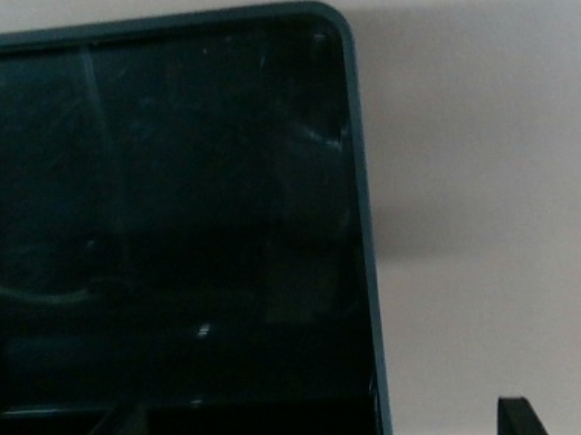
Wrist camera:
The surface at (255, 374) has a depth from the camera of 34.9 centimeters.
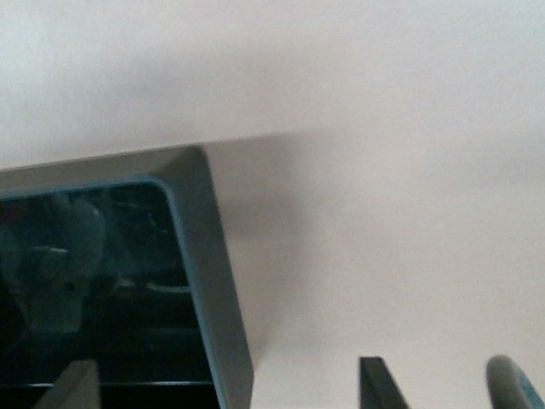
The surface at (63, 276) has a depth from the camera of 40.0 centimeters.
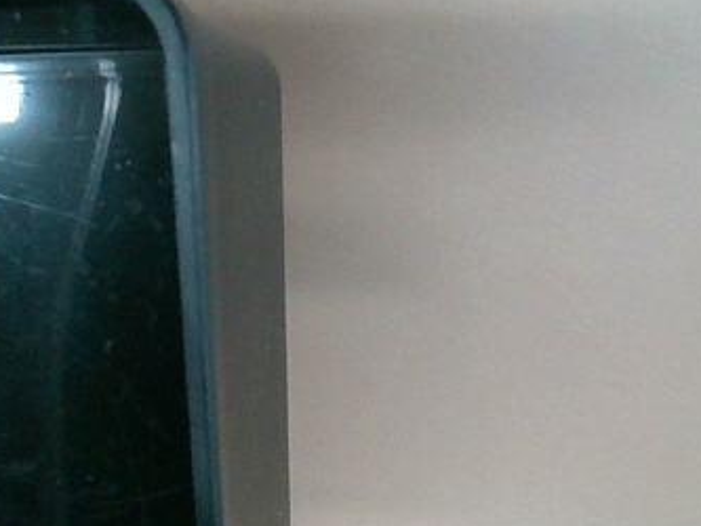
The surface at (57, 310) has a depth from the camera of 22.3 centimeters.
